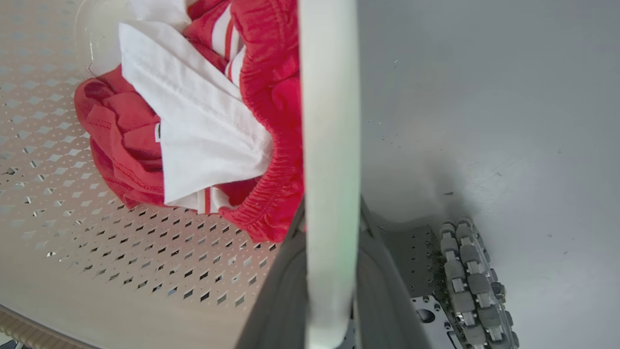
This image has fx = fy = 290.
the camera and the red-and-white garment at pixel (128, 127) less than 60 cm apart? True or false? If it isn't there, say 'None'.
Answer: True
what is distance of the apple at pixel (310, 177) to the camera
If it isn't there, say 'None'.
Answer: None
